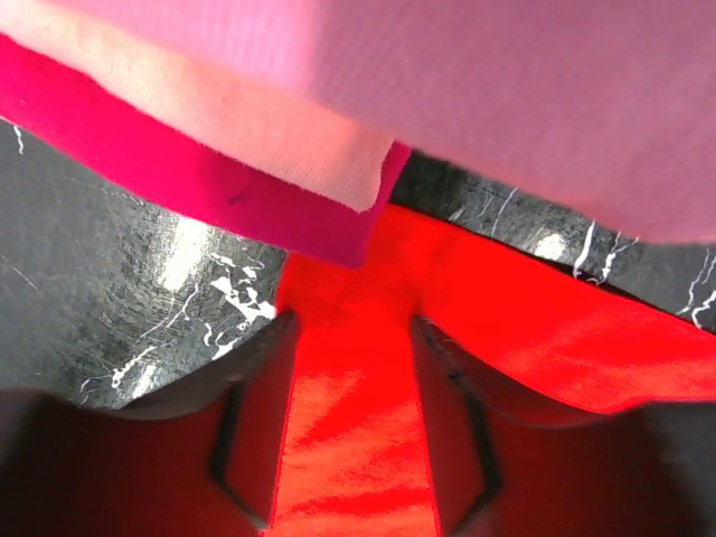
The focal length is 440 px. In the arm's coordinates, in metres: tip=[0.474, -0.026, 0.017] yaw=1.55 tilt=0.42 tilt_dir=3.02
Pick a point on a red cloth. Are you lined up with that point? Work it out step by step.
Red cloth: at (50, 100)
Going straight down, the gripper lands at: (353, 324)
Gap right in the picture: about -0.058 m
Gap up in the picture: about 0.076 m
Picture right, in the arm's axes = (cos(yaw), sin(yaw)) = (cos(1.55), sin(1.55)) = (0.021, 1.000)
Picture up, in the arm's axes = (-sin(yaw), cos(yaw)) = (-1.000, 0.021)
Move = gap right * picture right + gap up * picture up = -0.058 * (0.021, 1.000) + 0.076 * (-1.000, 0.021) = (-0.077, -0.056) m
Target = tip + move = (0.474, -0.026) + (-0.077, -0.056) = (0.397, -0.082) m
Length of the move = sqrt((-0.077)^2 + (-0.056)^2) = 0.095 m
Lined up (within 0.02 m)? 0.095 >= 0.02, so no
